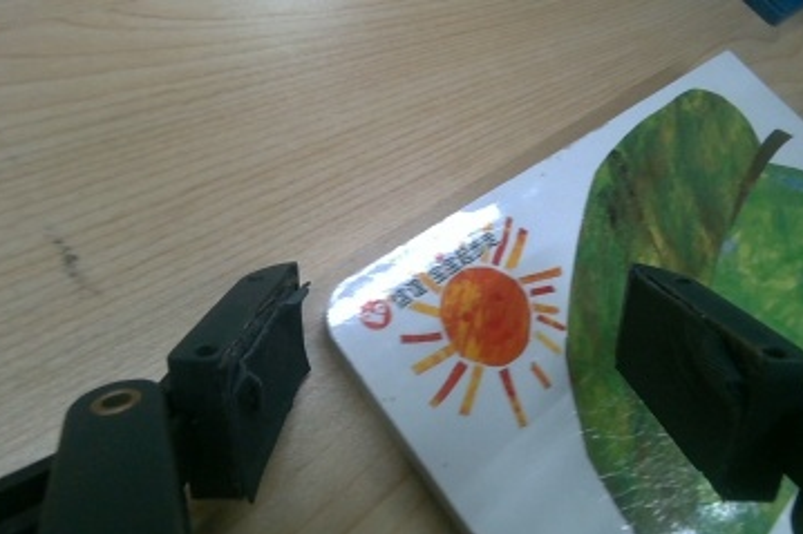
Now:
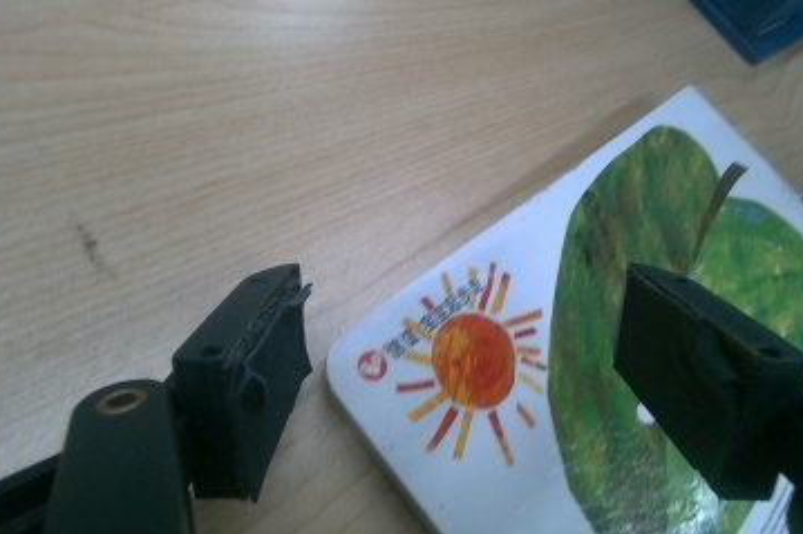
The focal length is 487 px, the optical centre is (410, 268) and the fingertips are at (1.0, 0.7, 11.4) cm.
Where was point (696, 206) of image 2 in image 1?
[734, 172]
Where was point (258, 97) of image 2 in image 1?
[246, 89]
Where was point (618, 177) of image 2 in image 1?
[647, 138]
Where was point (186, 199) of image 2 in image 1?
[174, 204]
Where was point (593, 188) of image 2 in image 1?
[620, 148]
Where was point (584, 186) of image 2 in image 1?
[611, 145]
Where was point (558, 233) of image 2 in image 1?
[581, 191]
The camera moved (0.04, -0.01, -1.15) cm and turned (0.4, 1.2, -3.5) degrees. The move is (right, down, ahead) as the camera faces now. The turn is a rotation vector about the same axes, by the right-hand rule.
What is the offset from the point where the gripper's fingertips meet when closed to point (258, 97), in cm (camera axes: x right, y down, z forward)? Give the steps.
In image 1: (246, 89)
Lens distortion: small
Without the rotation = (246, 89) rotated by (-0.4, -1.2, 3.5) degrees = (246, 82)
Shift in y = 82 - 97 = -15 px
Pixels from centre = 82 - 268 = -186 px
Depth = (focal length * move down - pixels from centre * move ahead) / shift = (487 * (-0.01) - (-186) * (-1.15)) / (-15) = (-4.87 - 213.9) / (-15) = -218.77 / (-15) = 14.6 cm
Right of the camera = (x - centre x) * depth / focal length = (258 - 410) * 14.6 / 487 = -4.6 cm
Down from the camera = (y - centre y) * depth / focal length = (97 - 268) * 14.6 / 487 = -5.1 cm
From the fingertips = (right, down, depth) - fingertips = (-4.6, -5.1, 14.6) - (1.0, 0.7, 11.4) = (-5.6, -5.8, 3.2) cm
Between the fingers? no
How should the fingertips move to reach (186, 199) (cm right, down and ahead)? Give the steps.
In image 1: (174, 204)
Lens distortion: small
Without the rotation = (174, 204) rotated by (-0.4, -1.2, 3.5) degrees = (166, 192)
Shift in x = 166 - 186 = -20 px
Pixels from centre = 166 - 410 = -244 px
Depth = (focal length * move right - pixels from centre * move ahead) / shift = (487 * 0.04 - (-244) * (-1.15)) / (-20) = (19.48 - 280.6) / (-20) = -261.12 / (-20) = 13.1 cm
Right of the camera = (x - centre x) * depth / focal length = (186 - 410) * 13.1 / 487 = -6.0 cm
Down from the camera = (y - centre y) * depth / focal length = (199 - 268) * 13.1 / 487 = -1.9 cm
From the fingertips = (right, down, depth) - fingertips = (-6.0, -1.9, 13.1) - (1.0, 0.7, 11.4) = (-7.0, -2.6, 1.7) cm
Between the fingers? no
